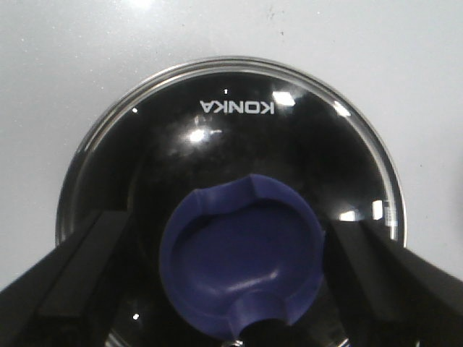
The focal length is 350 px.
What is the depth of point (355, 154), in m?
0.18
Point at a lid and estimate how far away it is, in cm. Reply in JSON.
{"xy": [239, 137], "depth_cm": 17.2}
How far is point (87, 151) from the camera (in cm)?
17.6
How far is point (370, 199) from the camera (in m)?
0.18
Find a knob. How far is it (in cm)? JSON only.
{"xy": [242, 253], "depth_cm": 13.3}
